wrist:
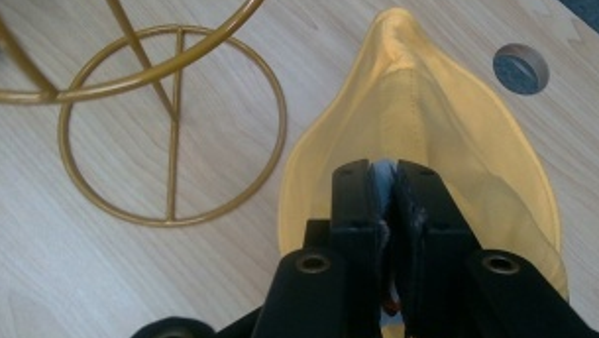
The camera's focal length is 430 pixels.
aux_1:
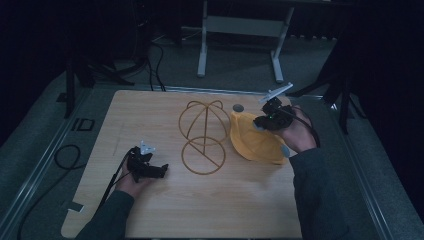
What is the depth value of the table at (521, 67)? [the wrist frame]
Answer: 353mm
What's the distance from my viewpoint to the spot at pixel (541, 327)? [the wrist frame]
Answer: 54mm
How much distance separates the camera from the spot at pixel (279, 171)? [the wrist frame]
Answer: 313mm
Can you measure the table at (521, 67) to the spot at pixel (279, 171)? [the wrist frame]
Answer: 228mm
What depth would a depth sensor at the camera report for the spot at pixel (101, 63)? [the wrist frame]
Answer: 337mm
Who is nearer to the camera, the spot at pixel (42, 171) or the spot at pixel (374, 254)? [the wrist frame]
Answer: the spot at pixel (374, 254)
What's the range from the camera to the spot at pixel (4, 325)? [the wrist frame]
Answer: 279mm
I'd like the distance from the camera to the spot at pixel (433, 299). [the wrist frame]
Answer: 77mm
